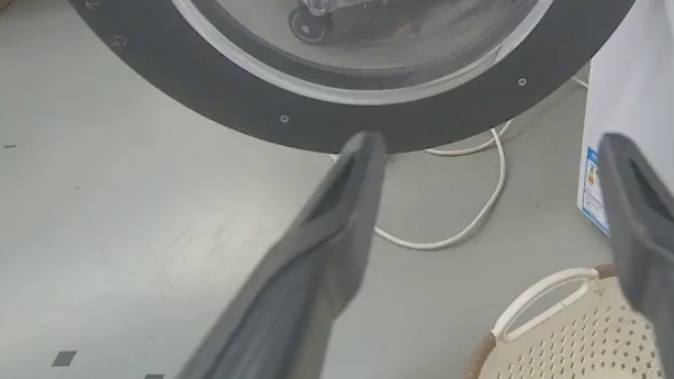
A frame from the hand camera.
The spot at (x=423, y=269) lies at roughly 28 inches from the camera.
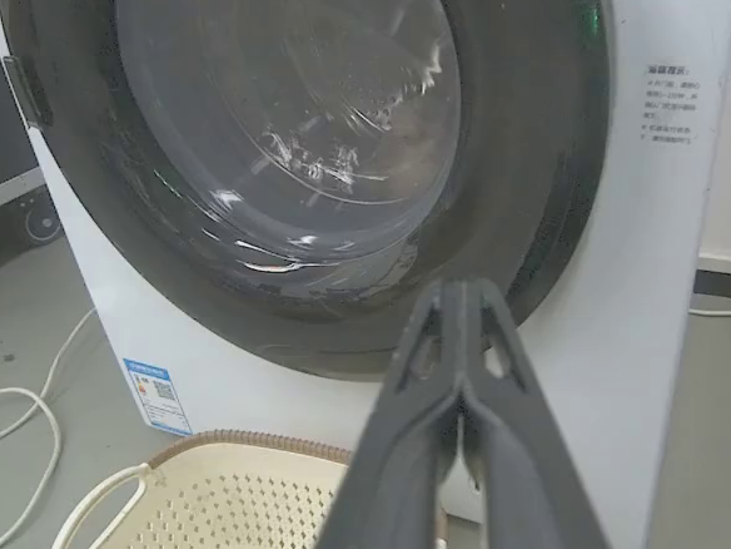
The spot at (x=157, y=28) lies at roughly 21 inches from the camera.
